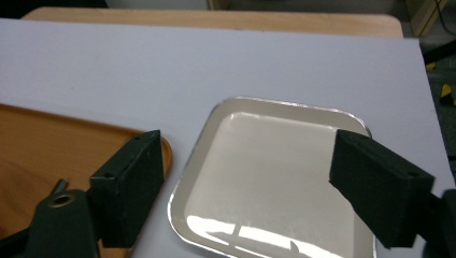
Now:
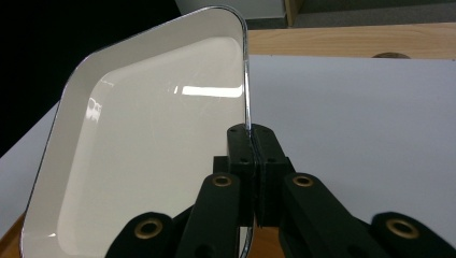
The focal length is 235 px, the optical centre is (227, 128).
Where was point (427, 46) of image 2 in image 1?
[258, 25]
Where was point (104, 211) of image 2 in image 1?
out of view
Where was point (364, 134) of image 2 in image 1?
[196, 75]
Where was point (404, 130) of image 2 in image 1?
[221, 72]
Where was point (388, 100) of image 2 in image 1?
[218, 55]
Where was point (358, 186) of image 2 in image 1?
[181, 105]
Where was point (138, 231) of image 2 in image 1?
on the gripper
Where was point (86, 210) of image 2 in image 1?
out of view
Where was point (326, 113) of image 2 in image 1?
[176, 63]
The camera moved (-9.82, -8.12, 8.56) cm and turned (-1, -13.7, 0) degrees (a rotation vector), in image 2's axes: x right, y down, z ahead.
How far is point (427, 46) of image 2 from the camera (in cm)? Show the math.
In image 1: (258, 25)
Lens distortion: small
Corrected for the turn = (258, 25) rotated by (1, 13.7, 0) degrees = (319, 13)
Shift in x = 319 − 427 = -108 px
Pixels from centre = 319 − 227 = 92 px
Depth = (focal length × move right − pixels from centre × move ahead) ÷ shift = (235 × (-9.82) − 92 × 8.56) ÷ (-108) = (-2307.7 − 787.52) ÷ (-108) = -3095.22 ÷ (-108) = 28.7 cm
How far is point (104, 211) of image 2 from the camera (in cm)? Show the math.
In image 1: out of view, so can't triangulate
Estimated depth ≈ 16.6 cm
